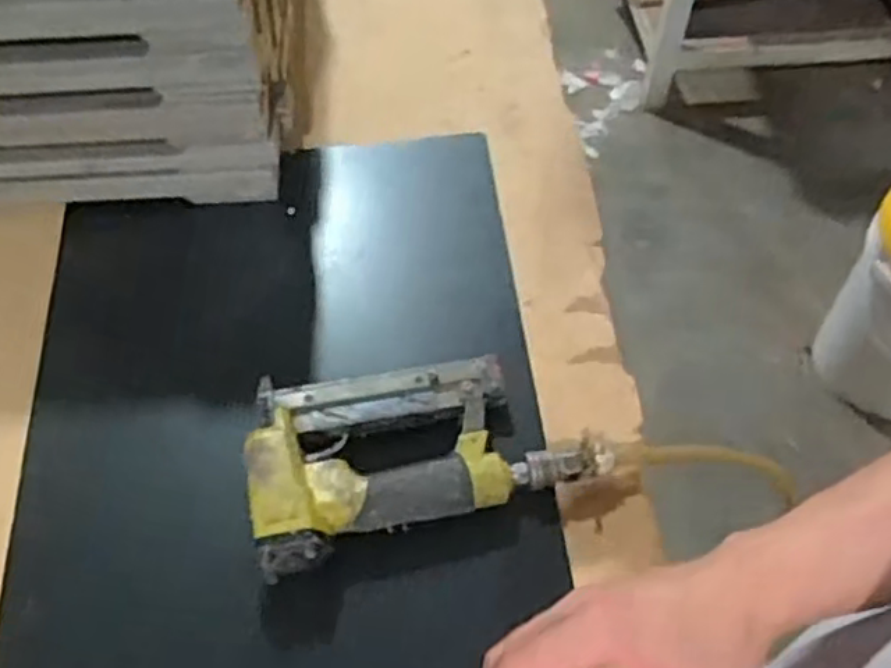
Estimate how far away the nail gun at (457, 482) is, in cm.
58.9
